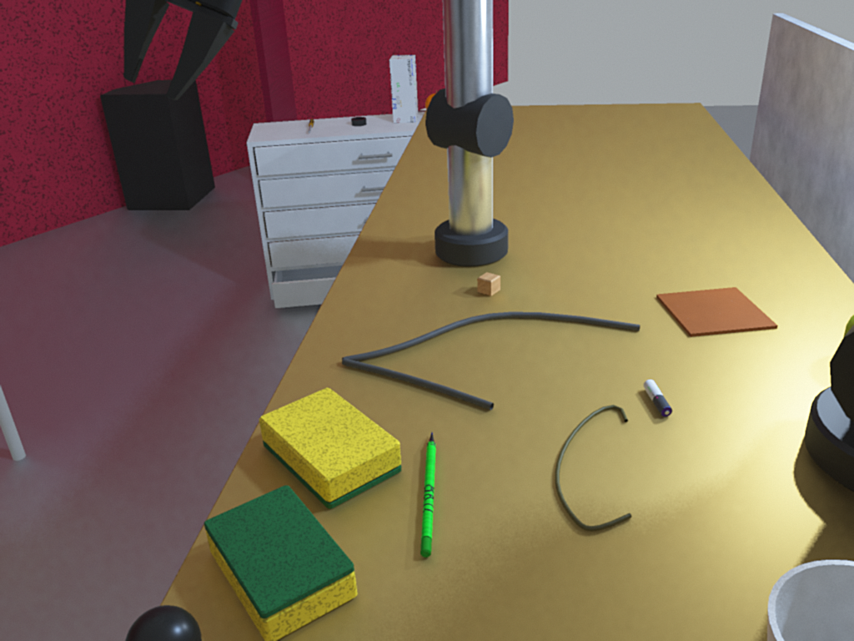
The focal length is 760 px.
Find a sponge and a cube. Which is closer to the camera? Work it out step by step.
Sponge: pixel (280, 562), depth ≈ 48.8 cm
Cube: pixel (489, 284), depth ≈ 86.8 cm
Compare the depths: 48.8 < 86.8
Answer: sponge
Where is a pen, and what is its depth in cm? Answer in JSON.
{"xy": [428, 499], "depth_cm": 56.5}
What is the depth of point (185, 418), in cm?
194.2
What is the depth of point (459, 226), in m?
0.946
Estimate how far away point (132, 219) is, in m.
3.274
